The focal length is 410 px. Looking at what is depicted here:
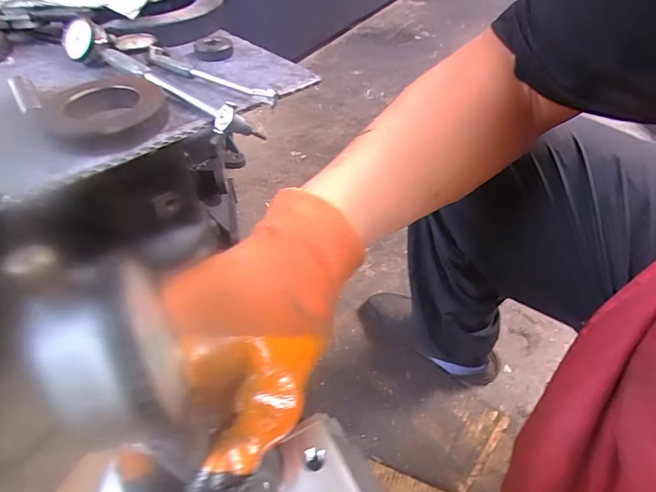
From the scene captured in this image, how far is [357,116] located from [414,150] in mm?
1251

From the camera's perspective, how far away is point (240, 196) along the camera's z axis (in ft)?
3.622

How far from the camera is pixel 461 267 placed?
1.585ft

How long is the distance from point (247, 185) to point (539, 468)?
955 millimetres

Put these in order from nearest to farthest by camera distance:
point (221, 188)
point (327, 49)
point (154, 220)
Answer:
point (154, 220) → point (221, 188) → point (327, 49)

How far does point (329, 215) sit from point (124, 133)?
0.282m

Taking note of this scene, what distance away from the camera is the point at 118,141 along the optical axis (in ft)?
1.320

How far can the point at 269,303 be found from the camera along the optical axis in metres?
0.191

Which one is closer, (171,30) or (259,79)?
(259,79)

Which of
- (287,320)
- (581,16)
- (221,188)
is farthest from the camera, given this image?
(221,188)

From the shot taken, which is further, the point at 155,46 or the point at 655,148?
the point at 155,46

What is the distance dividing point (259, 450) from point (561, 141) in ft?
1.176

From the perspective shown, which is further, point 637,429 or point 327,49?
point 327,49

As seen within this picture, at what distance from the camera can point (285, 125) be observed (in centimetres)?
132.6

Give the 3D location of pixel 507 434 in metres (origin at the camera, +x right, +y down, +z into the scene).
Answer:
(0.287, 0.300, 0.658)

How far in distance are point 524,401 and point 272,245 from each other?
0.659 metres

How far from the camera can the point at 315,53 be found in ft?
5.706

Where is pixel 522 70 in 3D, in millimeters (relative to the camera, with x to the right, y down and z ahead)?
(131, -118, 278)

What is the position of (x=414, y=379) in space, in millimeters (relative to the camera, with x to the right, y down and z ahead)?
(154, 237, 732)

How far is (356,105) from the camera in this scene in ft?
4.916

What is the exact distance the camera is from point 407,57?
1733mm

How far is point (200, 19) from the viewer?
60.4 cm

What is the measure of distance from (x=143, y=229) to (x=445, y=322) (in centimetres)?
44.1
